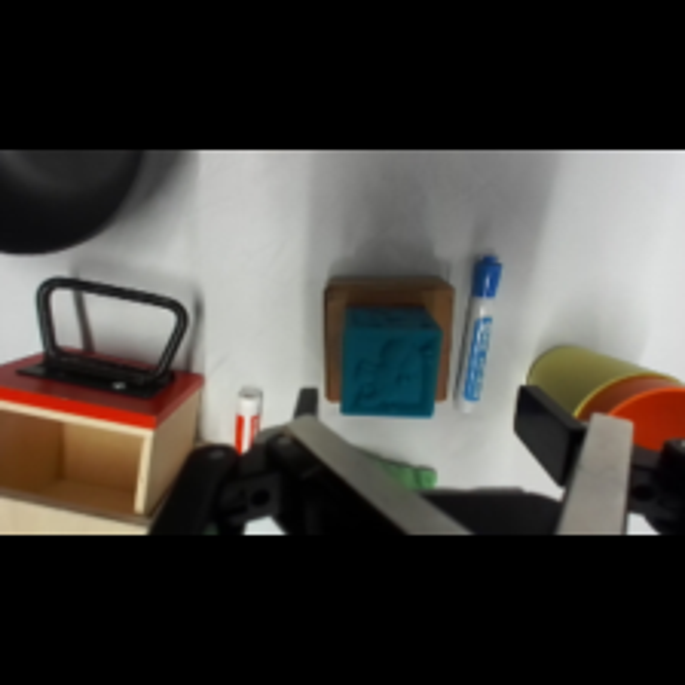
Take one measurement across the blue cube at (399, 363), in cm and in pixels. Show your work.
True size ≈ 5.3 cm
Endpoints: (344, 363), (438, 363)
Apparent size = 438 − 344 = 94 px
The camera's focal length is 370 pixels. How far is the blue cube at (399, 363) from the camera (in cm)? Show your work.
Depth = focal length × true size ÷ apparent size = 370 × 5.3 ÷ 94 = 20.9 cm
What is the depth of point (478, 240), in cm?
27.1
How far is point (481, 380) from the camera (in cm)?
29.1
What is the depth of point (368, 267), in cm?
27.8
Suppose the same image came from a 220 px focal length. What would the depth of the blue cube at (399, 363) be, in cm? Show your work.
Depth = focal length × true size ÷ apparent size = 220 × 5.3 ÷ 94 = 12.4 cm
